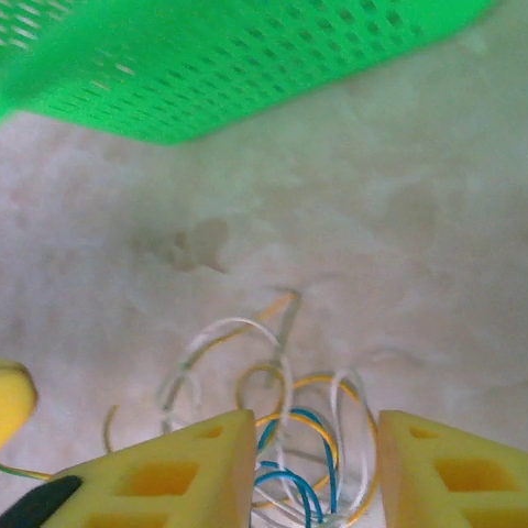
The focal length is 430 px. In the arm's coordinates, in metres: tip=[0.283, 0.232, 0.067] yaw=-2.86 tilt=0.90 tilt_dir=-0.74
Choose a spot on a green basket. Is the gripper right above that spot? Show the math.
Green basket: pixel (146, 70)
Where the gripper would land: (414, 419)
Error right in the image ≈ -0.059 m
Error up in the image ≈ 0.113 m
Image right, in the arm's axes = (cos(yaw), sin(yaw)) = (cos(-2.86), sin(-2.86)) = (-0.961, -0.278)
Image up, in the arm's axes = (-sin(yaw), cos(yaw)) = (0.278, -0.961)
Move = error right * image right + error up * image up = -0.059 * (-0.961, -0.278) + 0.113 * (0.278, -0.961) = (0.088, -0.092) m
New position = tip + move = (0.283, 0.232) + (0.088, -0.092) = (0.371, 0.140) m
Distance to move = sqrt(0.088^2 + (-0.092)^2) = 0.127 m
Lined up (within 0.02 m)? 0.127 >= 0.02, so no
